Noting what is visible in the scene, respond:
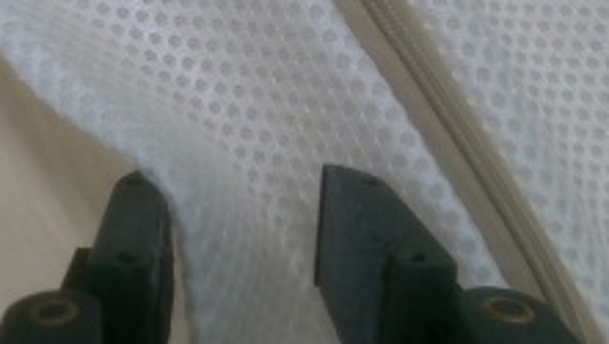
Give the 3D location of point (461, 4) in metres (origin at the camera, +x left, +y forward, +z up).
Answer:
(-0.025, 0.104, 0.027)

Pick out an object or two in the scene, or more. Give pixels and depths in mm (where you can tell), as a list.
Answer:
- zipper (420, 78): 100 mm
- mesh (257, 92)

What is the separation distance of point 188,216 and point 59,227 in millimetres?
53

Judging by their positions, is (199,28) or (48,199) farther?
(48,199)

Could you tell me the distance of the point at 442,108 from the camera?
10.0cm

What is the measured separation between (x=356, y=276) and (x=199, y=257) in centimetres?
2.5

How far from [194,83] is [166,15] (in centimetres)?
1.4

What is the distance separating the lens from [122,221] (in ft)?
0.265

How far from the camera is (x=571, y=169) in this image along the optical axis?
12.3 centimetres

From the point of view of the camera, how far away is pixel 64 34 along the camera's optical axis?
10.1cm

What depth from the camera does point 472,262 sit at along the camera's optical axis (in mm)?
99

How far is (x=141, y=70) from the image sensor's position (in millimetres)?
109

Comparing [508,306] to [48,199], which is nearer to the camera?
[508,306]

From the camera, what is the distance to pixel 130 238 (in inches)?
2.99

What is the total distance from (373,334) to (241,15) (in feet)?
0.194

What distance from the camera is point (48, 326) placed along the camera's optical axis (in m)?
0.061

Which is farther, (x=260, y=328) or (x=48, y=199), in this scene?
(x=48, y=199)

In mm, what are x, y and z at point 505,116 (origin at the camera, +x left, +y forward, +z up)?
(-31, 103, 9)
